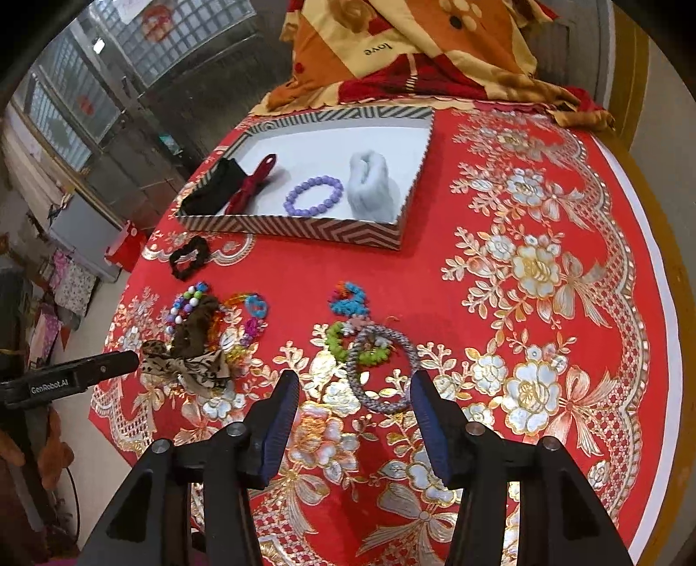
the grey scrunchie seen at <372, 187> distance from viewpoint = 21 centimetres
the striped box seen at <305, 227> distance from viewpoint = 24 centimetres
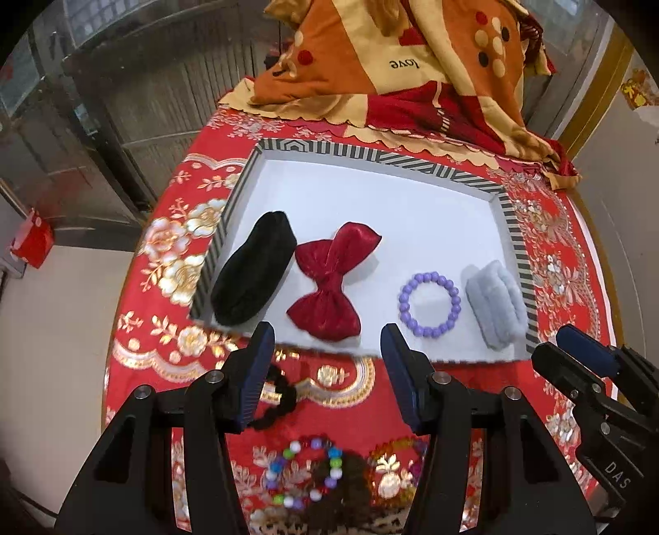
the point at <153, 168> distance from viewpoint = 82 centimetres
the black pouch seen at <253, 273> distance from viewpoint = 19 centimetres
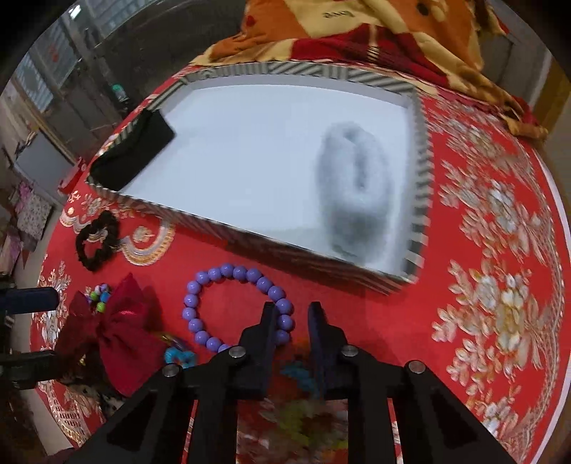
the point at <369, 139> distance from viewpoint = 12 centimetres
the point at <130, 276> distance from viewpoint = 13 centimetres
